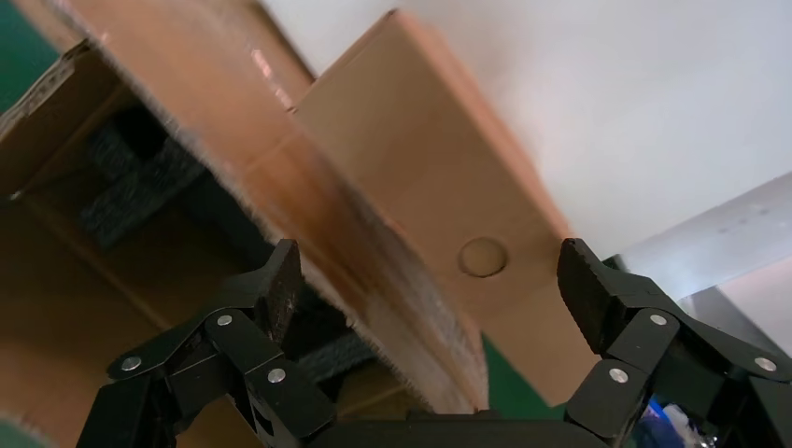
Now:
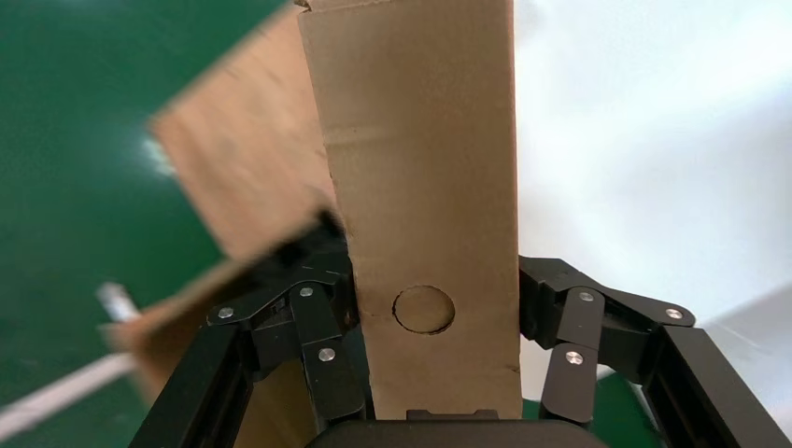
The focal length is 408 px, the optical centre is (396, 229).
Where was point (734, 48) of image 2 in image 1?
out of view
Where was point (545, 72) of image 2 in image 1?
out of view
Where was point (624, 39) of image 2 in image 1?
out of view
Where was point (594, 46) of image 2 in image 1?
out of view
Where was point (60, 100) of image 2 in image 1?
out of view
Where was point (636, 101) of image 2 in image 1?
out of view
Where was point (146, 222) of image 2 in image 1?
out of view
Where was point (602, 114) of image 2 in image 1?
out of view
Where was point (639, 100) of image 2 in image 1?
out of view
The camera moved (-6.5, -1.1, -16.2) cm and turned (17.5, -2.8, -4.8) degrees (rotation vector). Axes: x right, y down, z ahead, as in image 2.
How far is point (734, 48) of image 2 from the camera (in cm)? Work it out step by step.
Same point in image 1: out of view, so can't triangulate
Depth ~ 47.2 cm
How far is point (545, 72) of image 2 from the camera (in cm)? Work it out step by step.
Same point in image 1: out of view, so can't triangulate
Depth ~ 49.7 cm
